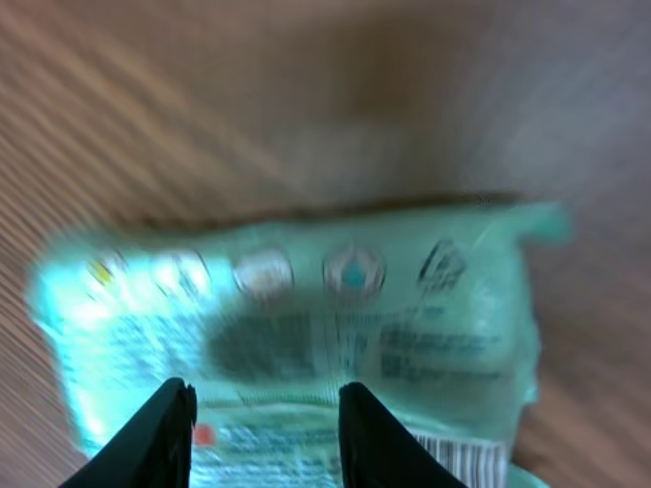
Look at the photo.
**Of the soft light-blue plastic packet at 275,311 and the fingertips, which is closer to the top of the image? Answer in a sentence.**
The soft light-blue plastic packet at 275,311 is nearer the top of the image than the fingertips.

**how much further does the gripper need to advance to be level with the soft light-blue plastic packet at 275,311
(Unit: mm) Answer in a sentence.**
Along where the gripper points, the separation between its tips and the soft light-blue plastic packet at 275,311 is 20mm.

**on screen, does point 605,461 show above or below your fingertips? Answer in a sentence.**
In the photo, point 605,461 is below the fingertips.

